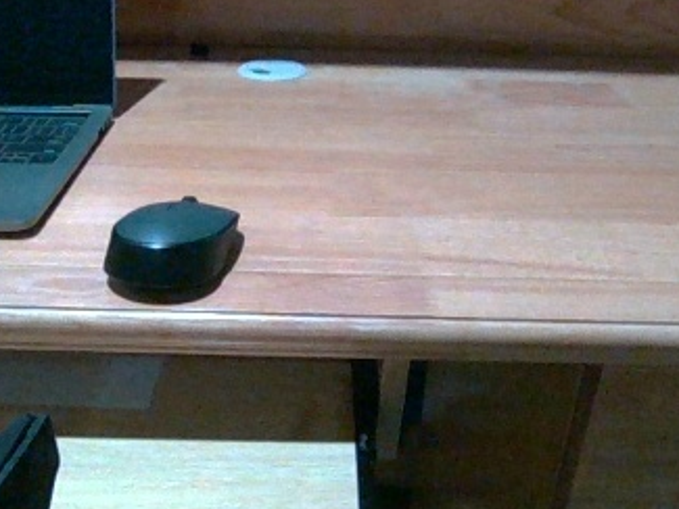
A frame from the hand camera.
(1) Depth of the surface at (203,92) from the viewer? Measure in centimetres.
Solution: Around 70.5 centimetres
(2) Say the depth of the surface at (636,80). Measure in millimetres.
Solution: Around 774 millimetres
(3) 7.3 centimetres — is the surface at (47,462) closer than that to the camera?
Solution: No
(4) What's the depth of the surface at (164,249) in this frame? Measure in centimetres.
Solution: Around 39.7 centimetres
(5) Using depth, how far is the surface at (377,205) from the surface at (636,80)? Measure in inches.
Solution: Around 15.0 inches
